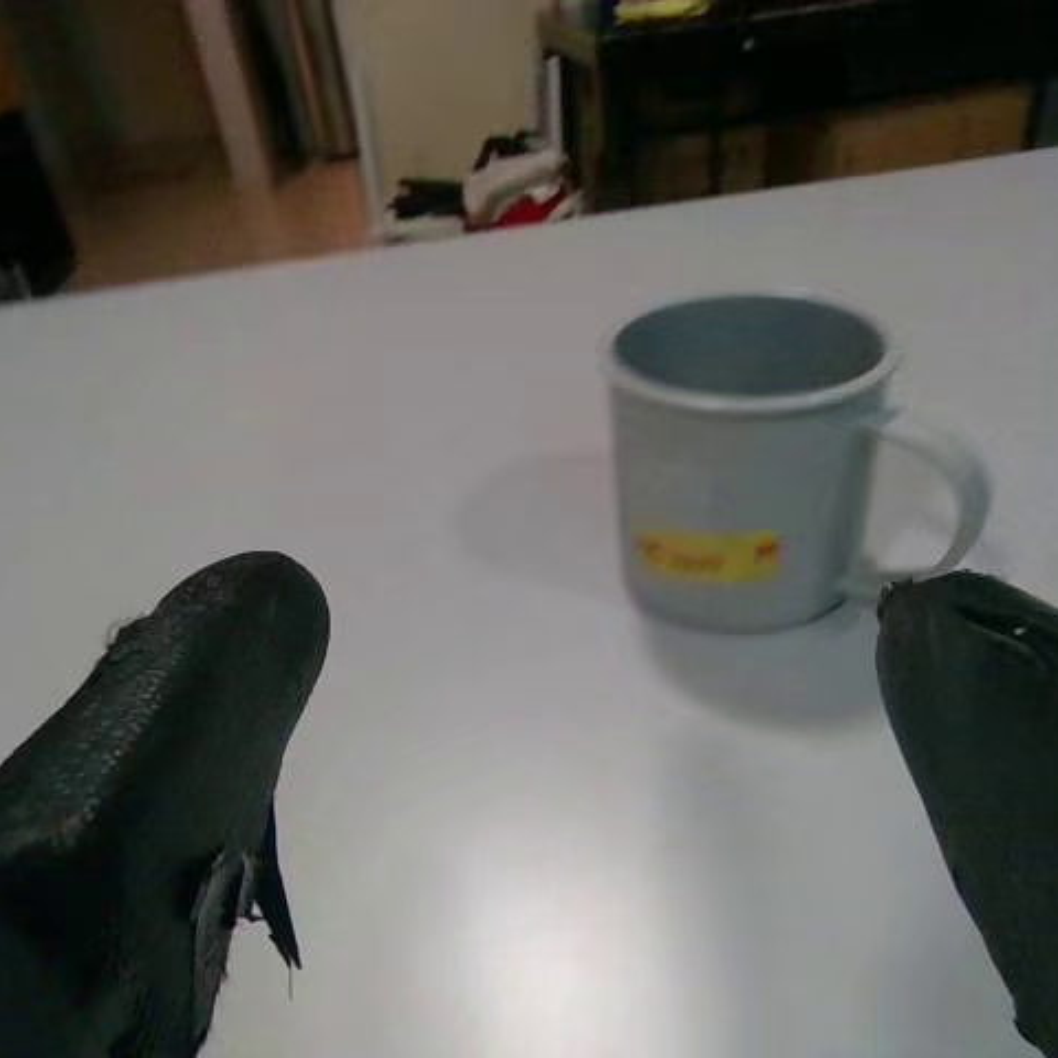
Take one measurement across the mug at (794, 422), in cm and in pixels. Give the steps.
Actual size ≈ 10.2 cm
Endpoints: (783, 296), (813, 620)
Size in the image = √((813 − 783)² + (620 − 296)²) = 325 px
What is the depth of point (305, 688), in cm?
9.6
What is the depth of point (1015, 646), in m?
0.075
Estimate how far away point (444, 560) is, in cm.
32.4
